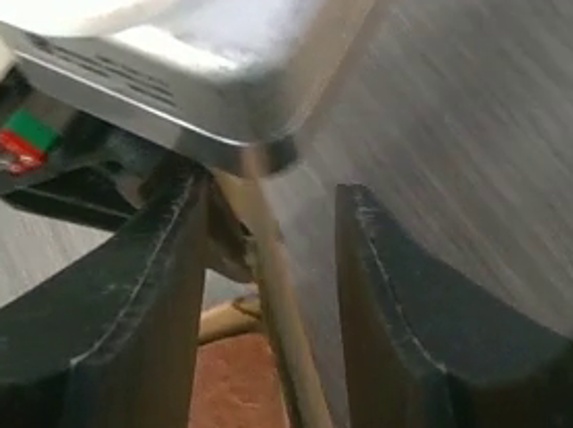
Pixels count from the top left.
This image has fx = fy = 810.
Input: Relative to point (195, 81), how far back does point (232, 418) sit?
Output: roughly 0.205 metres
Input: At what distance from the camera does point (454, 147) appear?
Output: roughly 0.308 metres
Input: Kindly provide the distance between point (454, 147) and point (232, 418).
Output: roughly 0.127 metres
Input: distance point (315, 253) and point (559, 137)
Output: roughly 0.102 metres
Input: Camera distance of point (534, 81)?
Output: roughly 0.301 metres
